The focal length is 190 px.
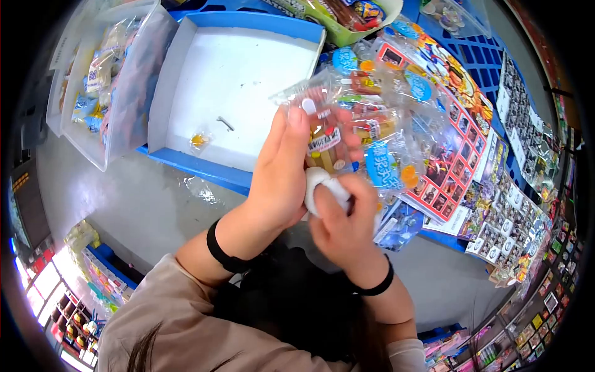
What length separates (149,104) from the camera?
0.776 ft

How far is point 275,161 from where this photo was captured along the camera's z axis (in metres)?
0.144

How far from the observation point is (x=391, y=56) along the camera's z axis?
234 mm

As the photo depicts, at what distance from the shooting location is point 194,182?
1.634 ft

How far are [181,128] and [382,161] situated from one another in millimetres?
358

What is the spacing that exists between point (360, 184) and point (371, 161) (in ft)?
0.222

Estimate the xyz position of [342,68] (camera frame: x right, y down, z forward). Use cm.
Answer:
(6.7, -18.6, 23.7)

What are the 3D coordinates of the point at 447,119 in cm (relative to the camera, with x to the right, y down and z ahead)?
(28.3, -13.8, 25.8)

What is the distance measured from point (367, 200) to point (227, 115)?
279 mm

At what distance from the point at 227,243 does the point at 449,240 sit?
0.591 m

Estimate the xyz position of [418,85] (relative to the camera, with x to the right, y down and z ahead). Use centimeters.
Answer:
(14.7, -13.2, 17.3)

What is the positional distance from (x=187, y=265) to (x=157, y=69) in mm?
340

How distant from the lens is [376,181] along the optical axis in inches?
8.82

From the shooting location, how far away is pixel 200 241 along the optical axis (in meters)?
0.213

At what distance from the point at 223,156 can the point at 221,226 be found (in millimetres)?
178

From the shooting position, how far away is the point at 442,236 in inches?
16.39

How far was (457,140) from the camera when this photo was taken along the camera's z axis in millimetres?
273

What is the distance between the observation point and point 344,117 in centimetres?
14.8
